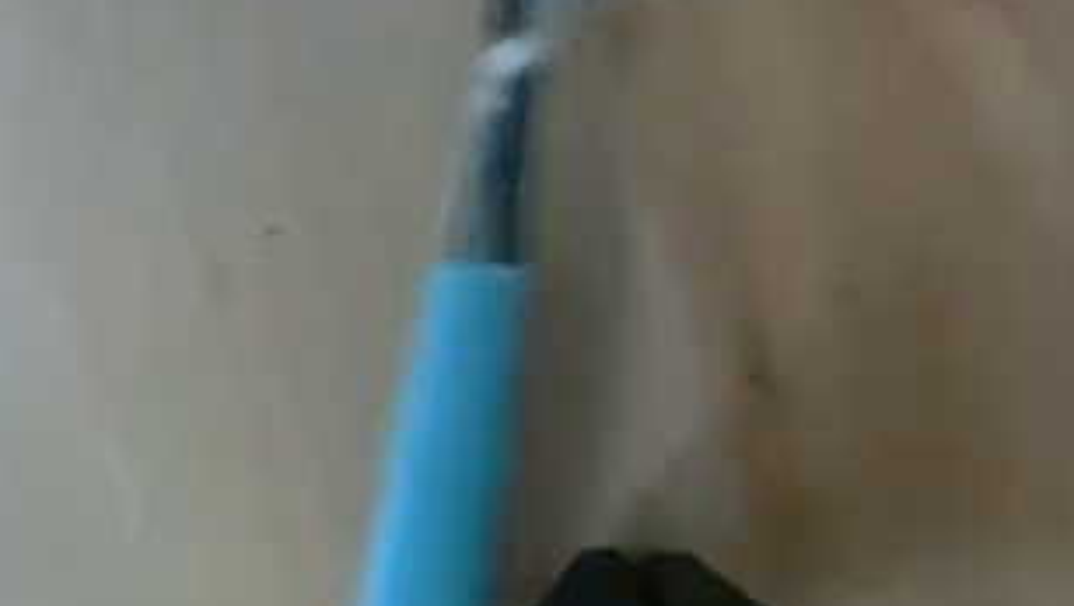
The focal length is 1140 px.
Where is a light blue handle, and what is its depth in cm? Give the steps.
Position in the image: (449, 446)
Edges: (373, 532), (497, 553)
Span in the image = sqrt((497 - 373)^2 + (553 - 532)^2) = 126 px
Real span ≈ 1.2 cm
Depth = focal length * real span / span in the image = 1140 * 1.2 / 126 = 10.9 cm
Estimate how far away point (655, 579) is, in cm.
9.8
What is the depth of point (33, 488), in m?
0.12
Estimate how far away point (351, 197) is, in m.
0.11
